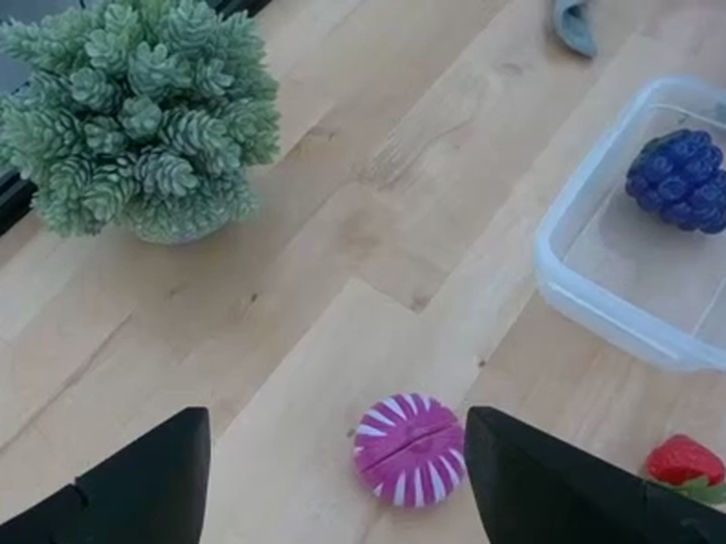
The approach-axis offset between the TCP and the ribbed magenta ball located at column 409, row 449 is 14 centimeters.
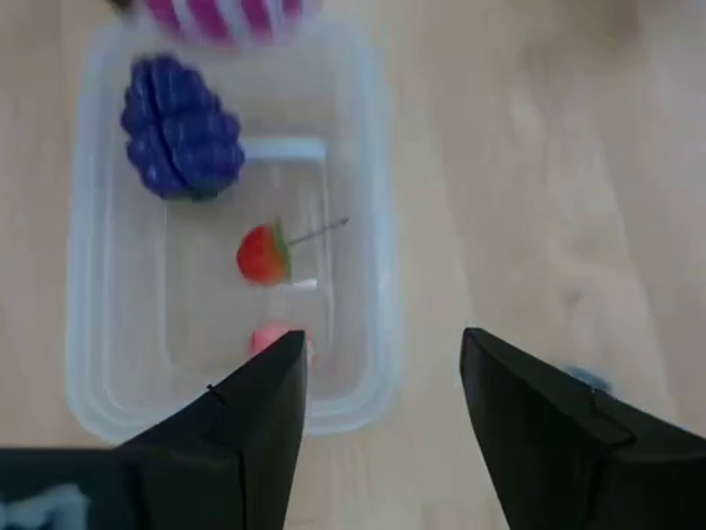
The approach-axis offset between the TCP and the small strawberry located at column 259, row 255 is 11 centimeters.
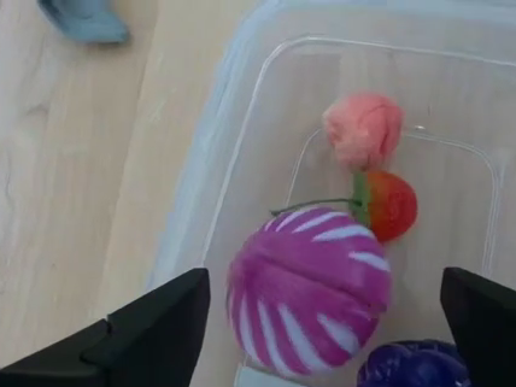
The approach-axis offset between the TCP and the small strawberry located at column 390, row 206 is 4 centimeters.
